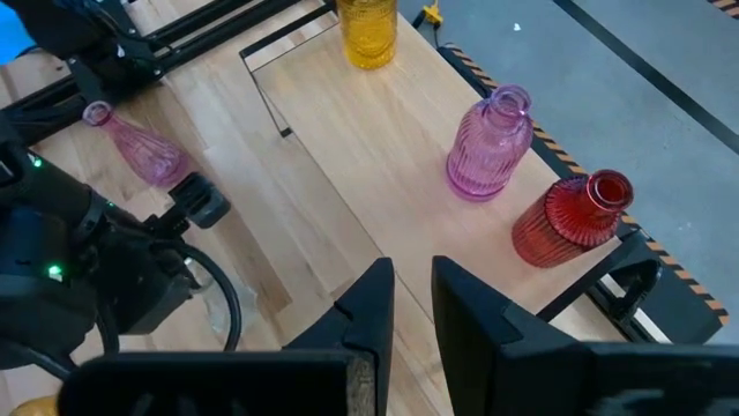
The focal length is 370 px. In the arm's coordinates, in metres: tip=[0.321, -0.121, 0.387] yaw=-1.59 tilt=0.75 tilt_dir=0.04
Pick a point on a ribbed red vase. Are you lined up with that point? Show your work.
Ribbed red vase: pixel (568, 223)
Where the gripper would land, going straight down: (404, 331)
Error right in the image ≈ 0.122 m
Error up in the image ≈ 0.069 m
Image right, in the arm's axes = (cos(yaw), sin(yaw)) = (cos(-1.59), sin(-1.59)) = (-0.019, -1.000)
Image up, in the arm's axes = (-sin(yaw), cos(yaw)) = (1.000, -0.019)
Move = error right × image right + error up × image up = 0.122 × (-0.019, -1.000) + 0.069 × (1.000, -0.019) = (0.067, -0.123) m
Goal = tip + move = (0.321, -0.121) + (0.067, -0.123) = (0.388, -0.244) m
Length of the move = √(0.067² + (-0.123)²) = 0.140 m
Lined up (within 0.02 m)? 0.140 ≥ 0.02, so no
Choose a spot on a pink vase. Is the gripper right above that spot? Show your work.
Pink vase: pixel (497, 131)
Where the gripper would land, going straight down: (404, 331)
Error right in the image ≈ 0.074 m
Error up in the image ≈ 0.140 m
Image right, in the arm's axes = (cos(yaw), sin(yaw)) = (cos(-1.59), sin(-1.59)) = (-0.019, -1.000)
Image up, in the arm's axes = (-sin(yaw), cos(yaw)) = (1.000, -0.019)
Move = error right × image right + error up × image up = 0.074 × (-0.019, -1.000) + 0.140 × (1.000, -0.019) = (0.139, -0.077) m
Goal = tip + move = (0.321, -0.121) + (0.139, -0.077) = (0.460, -0.198) m
Length of the move = √(0.139² + (-0.077)²) = 0.159 m
Lined up (within 0.02 m)? 0.159 ≥ 0.02, so no
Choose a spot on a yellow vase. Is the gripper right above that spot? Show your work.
Yellow vase: pixel (371, 27)
Where the gripper would land, going straight down: (404, 331)
Error right in the image ≈ -0.028 m
Error up in the image ≈ 0.294 m
Image right, in the arm's axes = (cos(yaw), sin(yaw)) = (cos(-1.59), sin(-1.59)) = (-0.019, -1.000)
Image up, in the arm's axes = (-sin(yaw), cos(yaw)) = (1.000, -0.019)
Move = error right × image right + error up × image up = -0.028 × (-0.019, -1.000) + 0.294 × (1.000, -0.019) = (0.295, 0.022) m
Goal = tip + move = (0.321, -0.121) + (0.295, 0.022) = (0.616, -0.099) m
Length of the move = √(0.295² + 0.022²) = 0.296 m
Lined up (within 0.02 m)? 0.296 ≥ 0.02, so no
